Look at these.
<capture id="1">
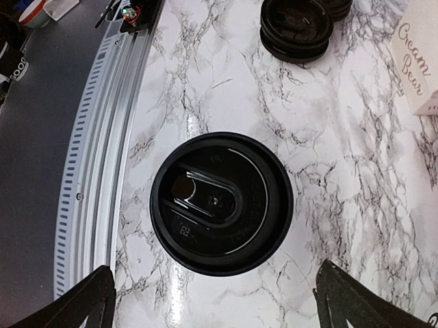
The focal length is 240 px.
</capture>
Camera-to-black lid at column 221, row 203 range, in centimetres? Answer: 12 cm
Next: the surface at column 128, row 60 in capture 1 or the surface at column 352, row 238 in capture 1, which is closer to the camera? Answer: the surface at column 352, row 238 in capture 1
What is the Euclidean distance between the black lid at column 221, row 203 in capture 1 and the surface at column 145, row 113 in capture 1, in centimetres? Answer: 22 cm
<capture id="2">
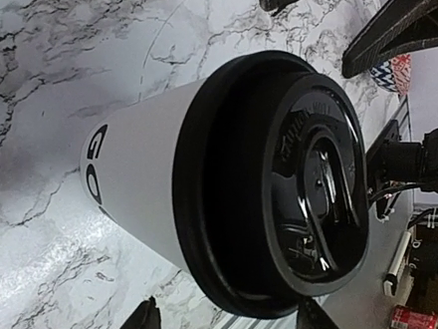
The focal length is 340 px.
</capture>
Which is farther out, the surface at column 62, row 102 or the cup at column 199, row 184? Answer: the surface at column 62, row 102
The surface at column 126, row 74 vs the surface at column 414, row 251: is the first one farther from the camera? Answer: no
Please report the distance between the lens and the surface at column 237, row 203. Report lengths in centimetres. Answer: 8 cm
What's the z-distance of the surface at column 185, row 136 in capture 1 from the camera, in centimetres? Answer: 28 cm
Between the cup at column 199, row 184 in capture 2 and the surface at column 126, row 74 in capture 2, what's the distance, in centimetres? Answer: 13 cm
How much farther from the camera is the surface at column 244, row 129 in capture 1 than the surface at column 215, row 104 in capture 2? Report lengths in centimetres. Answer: 18 cm
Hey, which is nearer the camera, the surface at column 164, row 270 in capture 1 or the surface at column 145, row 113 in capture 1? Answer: the surface at column 164, row 270 in capture 1
